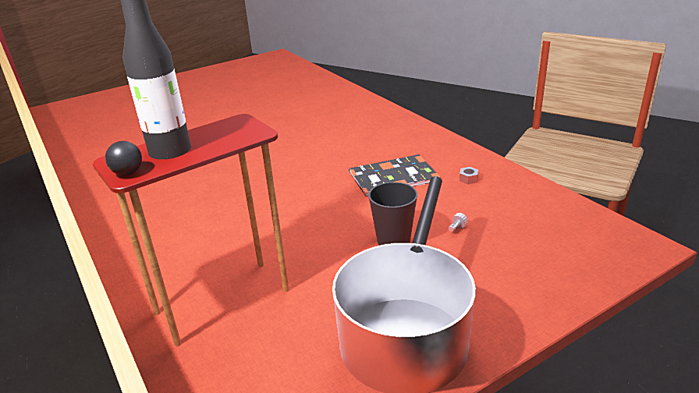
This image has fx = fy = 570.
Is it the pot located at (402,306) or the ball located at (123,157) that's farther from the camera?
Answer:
the pot
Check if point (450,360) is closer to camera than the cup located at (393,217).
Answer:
yes
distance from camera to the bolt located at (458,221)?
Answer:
1102 mm
